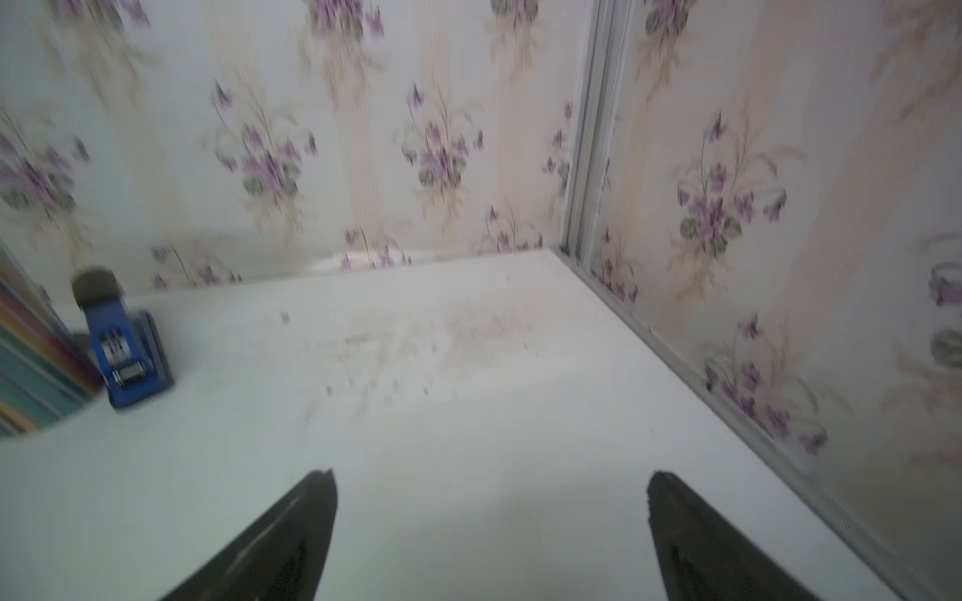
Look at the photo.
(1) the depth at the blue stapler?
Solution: Around 26.0 cm.
